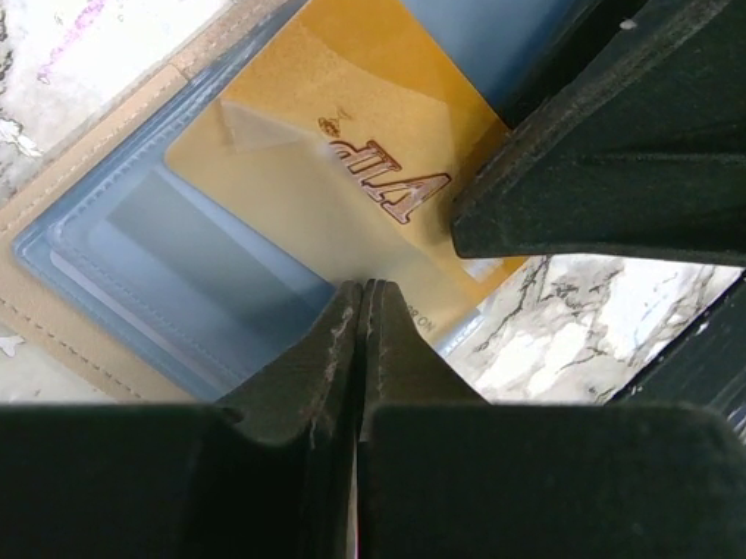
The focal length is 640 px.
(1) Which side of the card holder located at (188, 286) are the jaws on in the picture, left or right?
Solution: right
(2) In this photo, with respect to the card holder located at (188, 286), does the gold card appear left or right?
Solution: right
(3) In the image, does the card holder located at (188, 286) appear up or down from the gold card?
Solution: down
